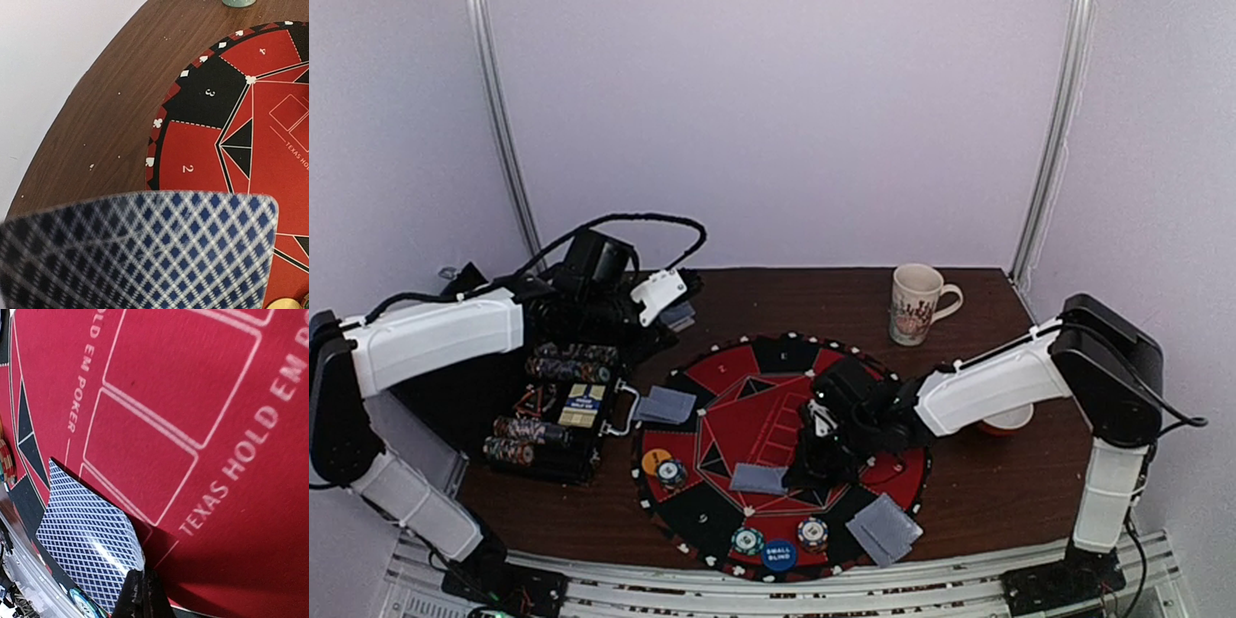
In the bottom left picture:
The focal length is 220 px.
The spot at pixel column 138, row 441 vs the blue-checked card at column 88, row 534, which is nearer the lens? spot at pixel column 138, row 441
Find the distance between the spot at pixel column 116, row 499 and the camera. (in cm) 9.0
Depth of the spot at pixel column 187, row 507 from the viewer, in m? 0.070
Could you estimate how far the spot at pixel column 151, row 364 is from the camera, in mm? 62
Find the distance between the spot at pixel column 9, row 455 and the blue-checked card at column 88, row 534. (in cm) 11.5
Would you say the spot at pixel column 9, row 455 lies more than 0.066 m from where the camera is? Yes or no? Yes
